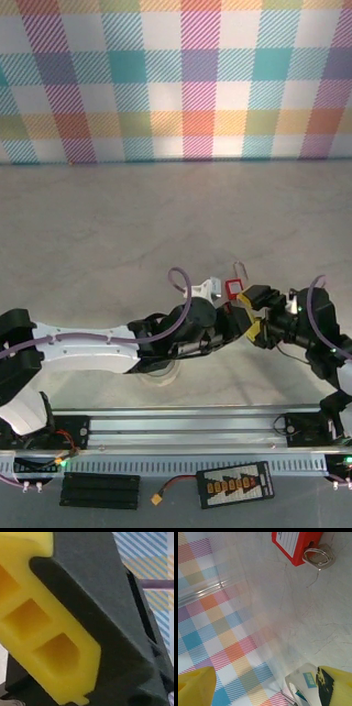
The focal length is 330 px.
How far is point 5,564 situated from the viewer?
68mm

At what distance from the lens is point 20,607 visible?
3.04 inches

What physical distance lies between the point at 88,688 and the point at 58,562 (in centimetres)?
3.0

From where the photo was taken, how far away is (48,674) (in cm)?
7.9

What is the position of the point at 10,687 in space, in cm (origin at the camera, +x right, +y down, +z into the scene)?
(-3.3, 2.9, 13.9)

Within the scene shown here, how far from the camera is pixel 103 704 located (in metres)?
0.083

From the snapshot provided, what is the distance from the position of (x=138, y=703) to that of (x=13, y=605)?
39 mm

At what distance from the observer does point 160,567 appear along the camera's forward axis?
562mm

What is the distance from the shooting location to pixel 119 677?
0.252 ft

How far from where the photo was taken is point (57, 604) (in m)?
0.071

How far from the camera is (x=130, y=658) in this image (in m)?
0.074

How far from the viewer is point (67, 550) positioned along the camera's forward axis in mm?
74

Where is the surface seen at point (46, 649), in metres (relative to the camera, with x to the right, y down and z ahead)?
(-0.010, 0.007, 0.081)

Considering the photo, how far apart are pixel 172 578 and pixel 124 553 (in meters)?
0.085

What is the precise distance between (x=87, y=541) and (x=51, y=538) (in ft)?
0.066

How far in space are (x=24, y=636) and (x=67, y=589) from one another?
1.6cm

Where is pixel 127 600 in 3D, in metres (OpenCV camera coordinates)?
(0.010, -0.005, 0.087)
